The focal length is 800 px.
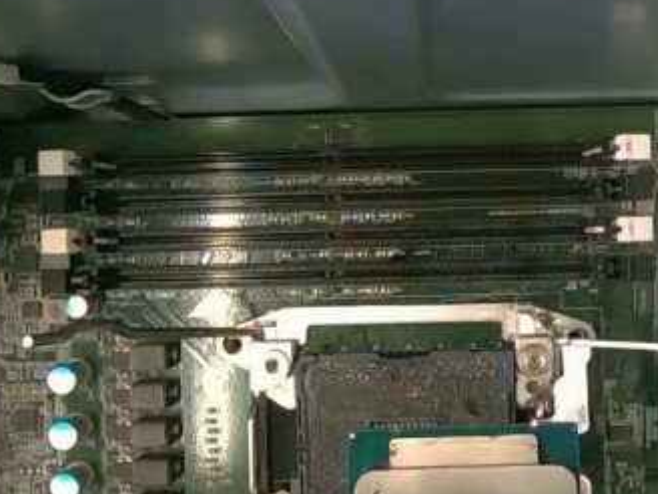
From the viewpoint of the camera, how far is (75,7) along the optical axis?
13.9 centimetres

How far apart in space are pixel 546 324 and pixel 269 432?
0.080 metres

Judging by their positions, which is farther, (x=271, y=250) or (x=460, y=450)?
(x=271, y=250)

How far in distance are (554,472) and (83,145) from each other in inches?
5.97

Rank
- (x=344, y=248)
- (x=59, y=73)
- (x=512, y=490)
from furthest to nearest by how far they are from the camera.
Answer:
(x=344, y=248)
(x=59, y=73)
(x=512, y=490)

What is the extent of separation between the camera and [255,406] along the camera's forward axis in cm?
21.7

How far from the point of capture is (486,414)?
0.209 metres

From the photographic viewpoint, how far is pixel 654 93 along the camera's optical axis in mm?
201

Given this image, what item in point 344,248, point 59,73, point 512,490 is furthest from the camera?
point 344,248

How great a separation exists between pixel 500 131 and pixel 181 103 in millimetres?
87

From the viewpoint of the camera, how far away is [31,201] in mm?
230

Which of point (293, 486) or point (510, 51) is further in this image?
point (293, 486)

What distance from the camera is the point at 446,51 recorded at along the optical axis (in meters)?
0.159

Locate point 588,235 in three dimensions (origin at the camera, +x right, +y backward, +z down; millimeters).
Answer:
(69, -207, -3)

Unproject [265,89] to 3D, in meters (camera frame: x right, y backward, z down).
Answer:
(-0.015, -0.201, -0.039)

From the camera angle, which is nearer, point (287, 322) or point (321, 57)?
point (321, 57)

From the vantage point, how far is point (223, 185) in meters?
0.222

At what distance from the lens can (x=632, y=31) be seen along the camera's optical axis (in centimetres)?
14.4

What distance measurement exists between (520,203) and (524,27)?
0.246 ft

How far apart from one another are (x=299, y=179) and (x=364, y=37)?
75 millimetres

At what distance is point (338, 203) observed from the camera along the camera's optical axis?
21.7 cm

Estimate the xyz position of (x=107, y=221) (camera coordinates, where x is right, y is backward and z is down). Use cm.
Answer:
(-5.9, -22.2, -0.7)

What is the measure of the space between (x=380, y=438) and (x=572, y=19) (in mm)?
88
